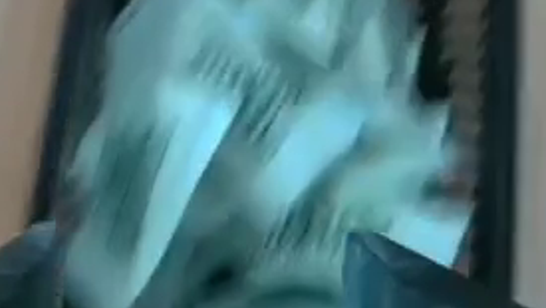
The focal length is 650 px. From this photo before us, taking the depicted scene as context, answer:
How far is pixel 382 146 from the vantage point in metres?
0.18

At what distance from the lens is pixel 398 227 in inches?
6.66

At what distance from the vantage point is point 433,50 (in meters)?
0.20

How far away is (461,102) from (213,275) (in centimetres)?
8.3

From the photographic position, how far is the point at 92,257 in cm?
14.6

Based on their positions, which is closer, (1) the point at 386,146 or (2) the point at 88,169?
(2) the point at 88,169

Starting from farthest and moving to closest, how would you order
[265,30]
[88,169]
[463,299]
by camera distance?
[265,30] → [88,169] → [463,299]

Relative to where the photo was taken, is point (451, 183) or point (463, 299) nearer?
point (463, 299)

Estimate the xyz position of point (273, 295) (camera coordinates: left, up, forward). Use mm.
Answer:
(1, -34, 159)

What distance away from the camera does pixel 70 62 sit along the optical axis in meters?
0.15

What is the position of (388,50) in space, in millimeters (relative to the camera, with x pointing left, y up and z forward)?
(-32, 30, 194)

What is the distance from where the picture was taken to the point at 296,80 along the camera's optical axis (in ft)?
0.57

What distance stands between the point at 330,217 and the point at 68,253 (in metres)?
0.07

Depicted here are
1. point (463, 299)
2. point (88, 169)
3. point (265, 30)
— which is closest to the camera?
point (463, 299)

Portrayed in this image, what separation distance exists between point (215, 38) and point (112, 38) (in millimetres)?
27

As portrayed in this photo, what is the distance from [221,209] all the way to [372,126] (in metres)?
0.05

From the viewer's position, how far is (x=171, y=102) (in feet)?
0.53

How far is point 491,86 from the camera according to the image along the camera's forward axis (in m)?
0.18

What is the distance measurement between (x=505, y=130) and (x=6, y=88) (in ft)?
0.46

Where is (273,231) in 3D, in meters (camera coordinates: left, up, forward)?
(0.001, -0.019, 0.160)

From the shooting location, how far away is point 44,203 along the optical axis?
0.14m

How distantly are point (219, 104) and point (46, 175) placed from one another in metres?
0.05

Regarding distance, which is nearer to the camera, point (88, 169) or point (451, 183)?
point (88, 169)
